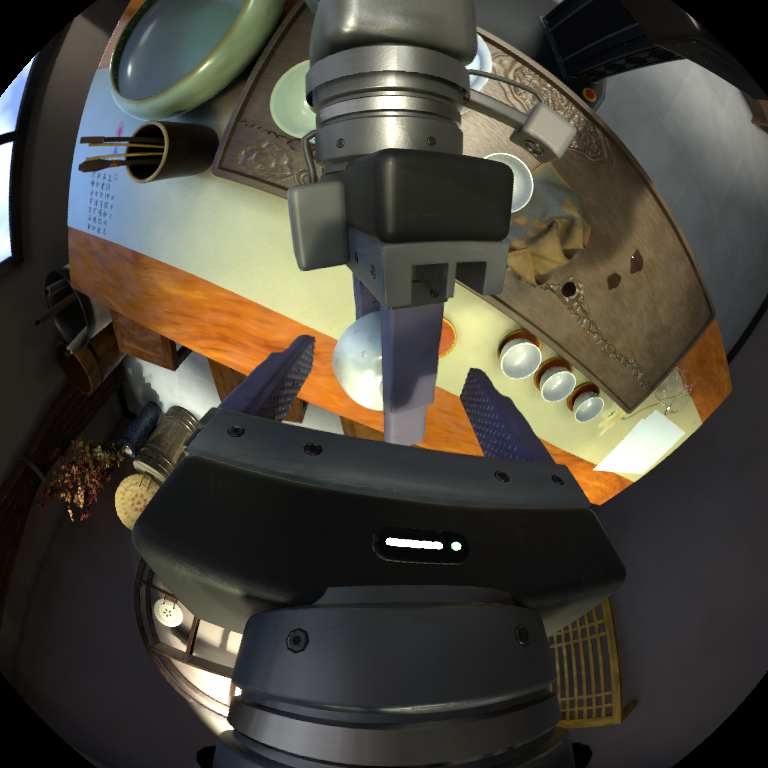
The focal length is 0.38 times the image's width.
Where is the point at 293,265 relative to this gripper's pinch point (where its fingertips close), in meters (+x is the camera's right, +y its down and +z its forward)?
(-0.128, -0.152, 0.174)

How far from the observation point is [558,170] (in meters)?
0.223

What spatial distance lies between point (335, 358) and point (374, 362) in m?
0.029

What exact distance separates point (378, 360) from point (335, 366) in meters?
0.032

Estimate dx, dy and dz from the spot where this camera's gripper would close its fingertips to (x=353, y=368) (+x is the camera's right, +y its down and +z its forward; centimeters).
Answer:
(-2.1, 0.2, -2.9)

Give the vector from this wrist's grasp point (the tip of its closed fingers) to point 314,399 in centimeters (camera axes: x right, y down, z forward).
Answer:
(-13.1, 3.8, 33.2)

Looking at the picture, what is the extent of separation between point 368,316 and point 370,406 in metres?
0.053

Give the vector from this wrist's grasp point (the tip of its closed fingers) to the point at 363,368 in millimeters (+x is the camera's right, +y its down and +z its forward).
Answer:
(-15, 2, -31)

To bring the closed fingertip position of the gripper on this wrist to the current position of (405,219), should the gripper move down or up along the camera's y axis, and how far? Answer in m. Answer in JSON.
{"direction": "up", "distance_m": 0.034}

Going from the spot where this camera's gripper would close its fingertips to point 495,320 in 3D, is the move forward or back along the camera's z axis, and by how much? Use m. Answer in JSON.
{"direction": "forward", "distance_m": 0.210}

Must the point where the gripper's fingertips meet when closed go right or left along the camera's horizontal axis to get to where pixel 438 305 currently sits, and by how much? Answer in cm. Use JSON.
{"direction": "right", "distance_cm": 1.9}

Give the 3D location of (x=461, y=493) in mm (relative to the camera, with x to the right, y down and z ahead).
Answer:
(18, 26, 64)

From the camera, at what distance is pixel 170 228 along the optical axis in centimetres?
31.2

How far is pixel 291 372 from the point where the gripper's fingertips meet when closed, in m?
0.071

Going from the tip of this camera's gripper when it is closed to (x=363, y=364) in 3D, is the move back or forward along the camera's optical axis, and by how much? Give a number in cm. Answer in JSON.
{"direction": "back", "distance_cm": 3.2}

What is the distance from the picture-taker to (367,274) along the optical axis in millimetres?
93

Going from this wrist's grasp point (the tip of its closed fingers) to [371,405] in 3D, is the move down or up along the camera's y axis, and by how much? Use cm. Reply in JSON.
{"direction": "down", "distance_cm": 2.3}

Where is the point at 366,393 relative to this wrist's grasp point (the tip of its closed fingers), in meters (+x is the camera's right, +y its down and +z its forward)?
(-0.014, 0.015, -0.023)

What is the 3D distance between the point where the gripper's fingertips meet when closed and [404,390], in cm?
4.6

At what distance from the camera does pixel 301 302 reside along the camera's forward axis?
396 mm
